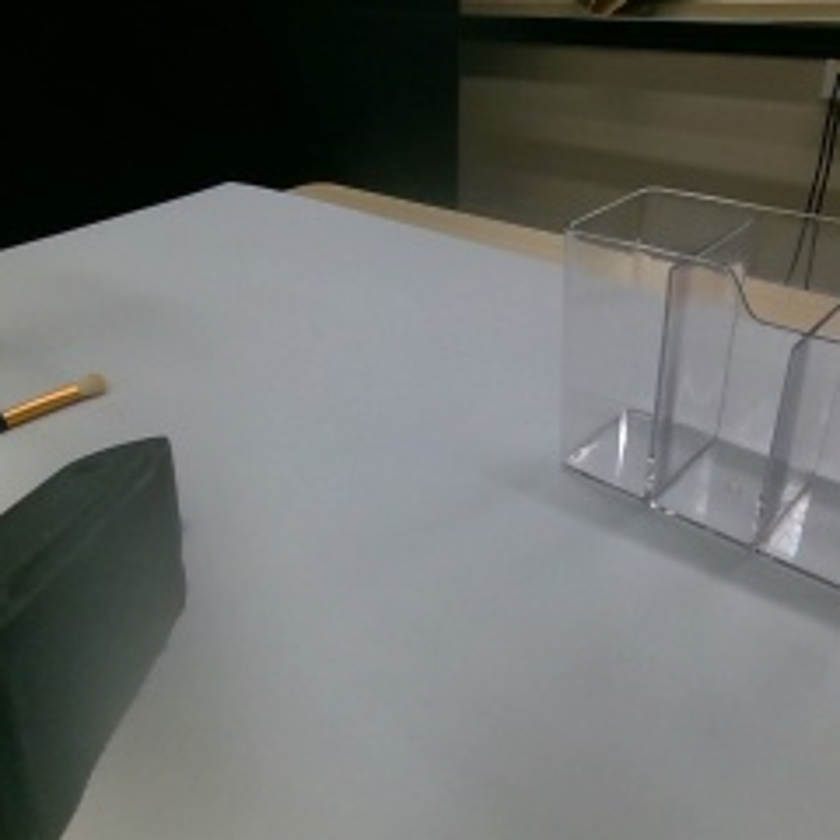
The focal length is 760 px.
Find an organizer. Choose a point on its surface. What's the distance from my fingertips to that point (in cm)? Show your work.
Where the fingertips would meet: at (513, 463), depth: about 11.2 cm
Organizer: at (778, 330), depth: about 22.0 cm
Ahead = object depth - fingertip depth = 22.0 - 11.2 = 10.8 cm
Right of the fingertips: about 8.6 cm
Down from the fingertips: about -3.2 cm
Total distance = sqrt(ahead^2 + right^2 + down^2) = sqrt(10.8^2 + 8.6^2 + (-3.2)^2) = 14.2 cm
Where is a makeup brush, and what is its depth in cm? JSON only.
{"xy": [61, 397], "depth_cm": 36.9}
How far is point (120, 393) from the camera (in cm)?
37.9
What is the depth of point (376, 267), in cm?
50.8
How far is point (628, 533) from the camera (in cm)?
27.3
